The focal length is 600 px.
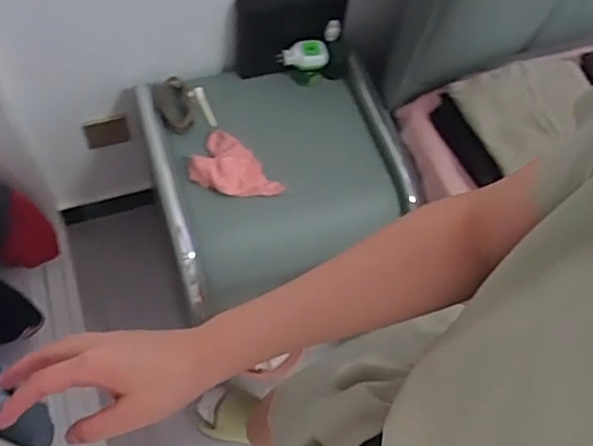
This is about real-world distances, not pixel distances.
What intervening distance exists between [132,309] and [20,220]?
1.521ft

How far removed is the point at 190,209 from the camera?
0.999 m

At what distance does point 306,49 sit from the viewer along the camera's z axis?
3.532 ft

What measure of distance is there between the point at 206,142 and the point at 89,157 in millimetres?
343

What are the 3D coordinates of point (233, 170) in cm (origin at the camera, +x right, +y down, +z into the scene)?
(-11.1, -9.3, 101.0)

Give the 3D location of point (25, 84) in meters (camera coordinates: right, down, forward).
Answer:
(-0.479, -0.245, 1.017)

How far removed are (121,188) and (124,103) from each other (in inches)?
12.39

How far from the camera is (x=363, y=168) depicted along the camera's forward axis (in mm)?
1094

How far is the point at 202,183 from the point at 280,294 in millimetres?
613

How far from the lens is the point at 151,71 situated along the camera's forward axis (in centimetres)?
109.4

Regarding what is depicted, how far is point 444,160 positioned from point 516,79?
170 mm

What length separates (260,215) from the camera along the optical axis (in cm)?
103.2

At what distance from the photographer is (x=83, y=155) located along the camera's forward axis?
1.228 metres

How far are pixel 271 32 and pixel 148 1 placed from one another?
0.229 m

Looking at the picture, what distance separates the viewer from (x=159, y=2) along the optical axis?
0.997 meters

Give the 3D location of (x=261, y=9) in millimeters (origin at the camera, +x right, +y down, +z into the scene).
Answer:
(-65, -384, 1048)

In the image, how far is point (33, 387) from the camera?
0.385 m

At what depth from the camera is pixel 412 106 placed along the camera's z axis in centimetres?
106.8
